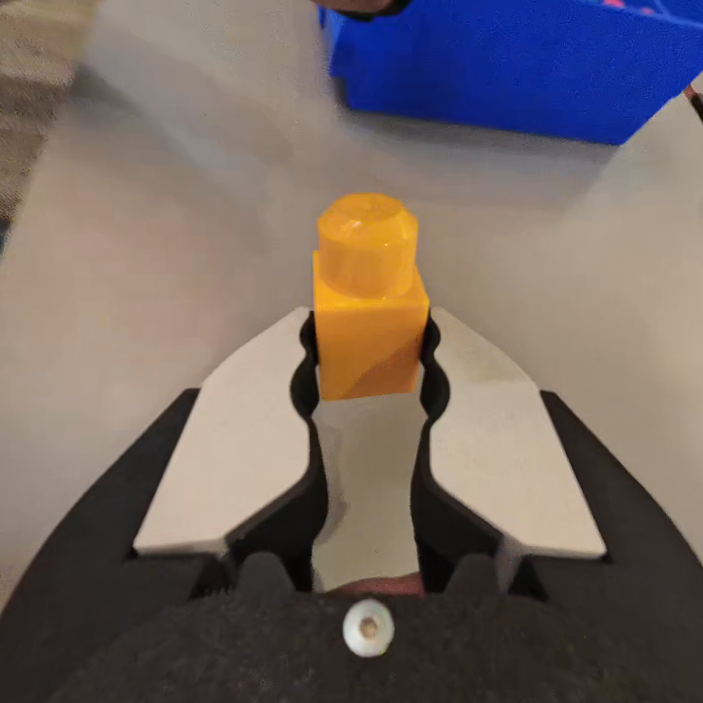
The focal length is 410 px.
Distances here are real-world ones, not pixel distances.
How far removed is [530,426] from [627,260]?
11.62 inches

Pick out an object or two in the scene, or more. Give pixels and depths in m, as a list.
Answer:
- blue bin (519, 69): 0.295 m
- grey table (181, 259): 0.229 m
- orange block (369, 311): 0.110 m

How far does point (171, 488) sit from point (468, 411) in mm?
58

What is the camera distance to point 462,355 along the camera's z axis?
0.337 ft

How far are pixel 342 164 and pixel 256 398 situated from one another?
238 mm

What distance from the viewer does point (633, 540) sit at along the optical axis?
6.1 centimetres

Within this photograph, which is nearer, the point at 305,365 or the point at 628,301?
the point at 305,365

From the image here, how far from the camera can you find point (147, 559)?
0.063 metres

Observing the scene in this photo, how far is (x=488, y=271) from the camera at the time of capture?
0.887ft

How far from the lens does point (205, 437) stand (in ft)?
0.270

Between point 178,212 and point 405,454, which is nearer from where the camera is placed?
point 405,454

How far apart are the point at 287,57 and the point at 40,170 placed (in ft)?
0.646

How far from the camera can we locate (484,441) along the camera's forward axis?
3.10 inches

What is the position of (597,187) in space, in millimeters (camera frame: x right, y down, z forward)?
(209, -139, 333)

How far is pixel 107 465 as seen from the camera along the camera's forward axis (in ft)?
0.595

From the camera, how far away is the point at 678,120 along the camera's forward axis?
0.411m

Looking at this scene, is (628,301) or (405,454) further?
(628,301)

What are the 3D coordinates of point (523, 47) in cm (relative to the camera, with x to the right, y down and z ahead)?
(12.2, -21.5, 28.0)
